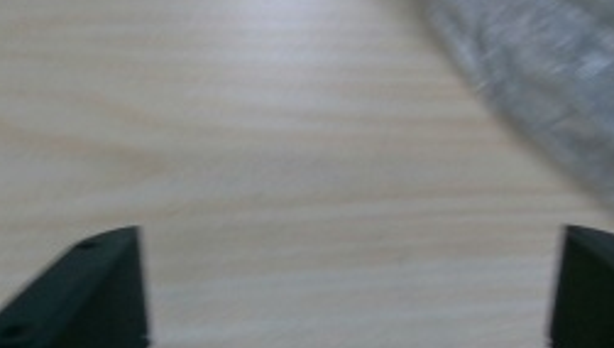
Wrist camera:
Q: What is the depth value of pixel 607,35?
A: About 20.2 centimeters from the camera.
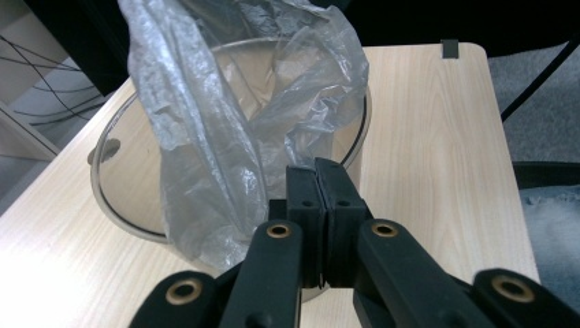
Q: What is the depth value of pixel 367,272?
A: About 6.8 centimeters from the camera.
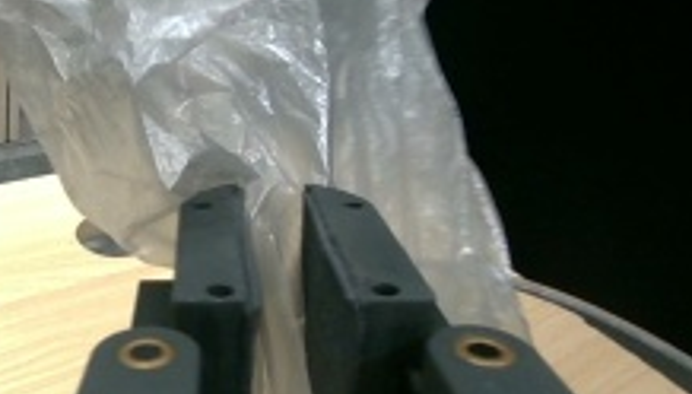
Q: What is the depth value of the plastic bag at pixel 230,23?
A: About 13.0 centimeters from the camera.
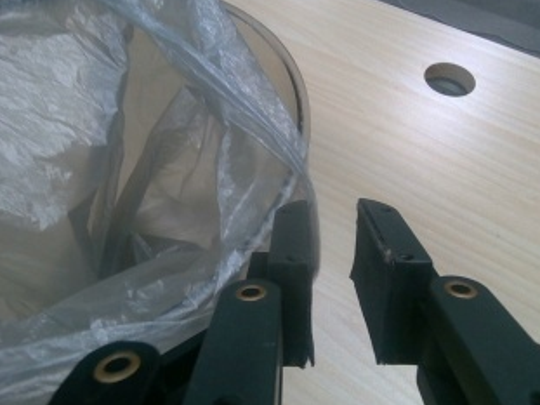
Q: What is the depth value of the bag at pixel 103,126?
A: About 16.0 centimeters from the camera.
